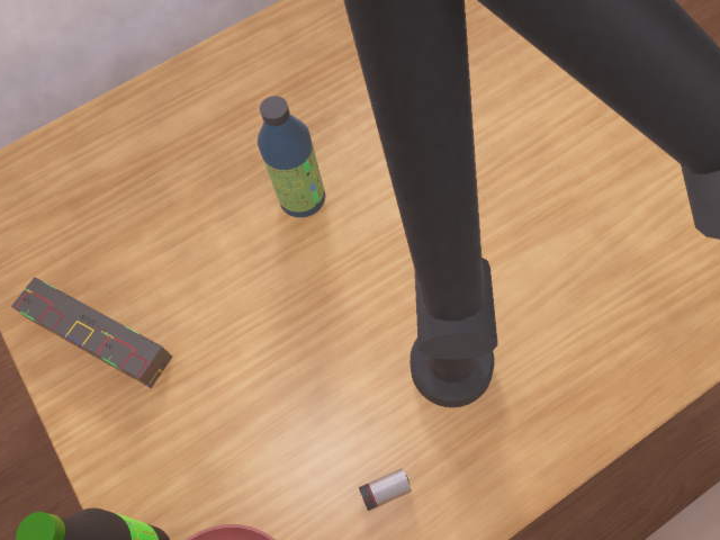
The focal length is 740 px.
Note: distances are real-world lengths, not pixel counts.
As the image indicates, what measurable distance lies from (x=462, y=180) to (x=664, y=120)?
0.406 ft

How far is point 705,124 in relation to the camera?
1.165ft

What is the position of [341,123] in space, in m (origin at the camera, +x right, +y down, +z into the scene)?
(-0.025, -0.197, 0.994)

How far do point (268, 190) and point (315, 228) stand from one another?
8.6 cm

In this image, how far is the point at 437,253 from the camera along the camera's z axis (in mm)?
512

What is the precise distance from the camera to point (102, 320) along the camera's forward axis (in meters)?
0.859

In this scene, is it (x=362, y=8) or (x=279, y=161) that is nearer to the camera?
(x=362, y=8)

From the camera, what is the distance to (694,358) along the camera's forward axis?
2.668ft

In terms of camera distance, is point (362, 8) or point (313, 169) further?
point (313, 169)

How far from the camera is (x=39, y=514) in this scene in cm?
57.9

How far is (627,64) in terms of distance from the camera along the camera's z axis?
32.2cm

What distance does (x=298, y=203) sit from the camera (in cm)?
90.4

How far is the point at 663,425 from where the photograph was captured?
1.528 meters

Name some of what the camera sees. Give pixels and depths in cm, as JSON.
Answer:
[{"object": "battery", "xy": [385, 489], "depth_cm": 76.1}, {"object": "bottle", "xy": [290, 159], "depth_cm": 82.1}, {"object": "box", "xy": [92, 332], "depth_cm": 85.3}]

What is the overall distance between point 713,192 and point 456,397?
44.6 cm

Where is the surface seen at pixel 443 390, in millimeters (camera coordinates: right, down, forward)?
(90, 129, 789)

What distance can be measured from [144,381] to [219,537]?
7.67 inches
